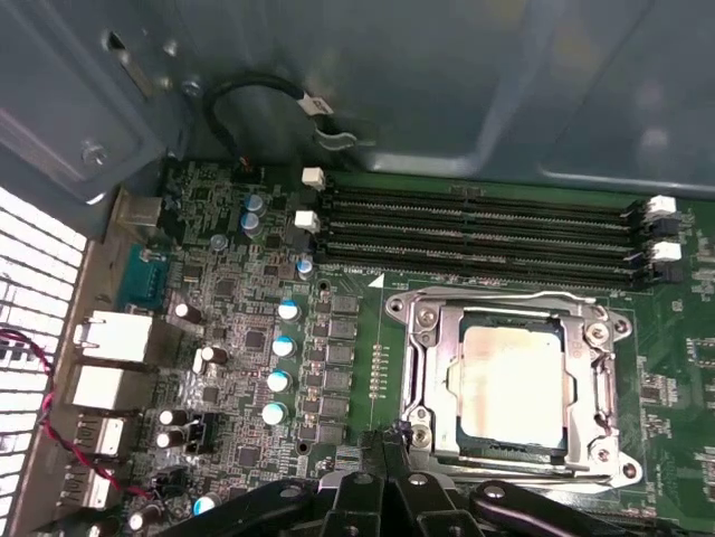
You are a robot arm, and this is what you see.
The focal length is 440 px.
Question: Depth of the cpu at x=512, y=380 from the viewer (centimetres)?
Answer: Its depth is about 17.4 centimetres.

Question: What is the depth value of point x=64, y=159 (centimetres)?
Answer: I'd estimate 13.4 centimetres.

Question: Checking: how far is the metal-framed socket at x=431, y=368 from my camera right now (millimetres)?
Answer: It's about 179 millimetres away.

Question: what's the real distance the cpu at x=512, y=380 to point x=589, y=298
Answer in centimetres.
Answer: ~5.0 centimetres

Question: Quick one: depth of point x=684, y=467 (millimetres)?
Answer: Roughly 171 millimetres.

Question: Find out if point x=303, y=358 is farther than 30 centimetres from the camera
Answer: No

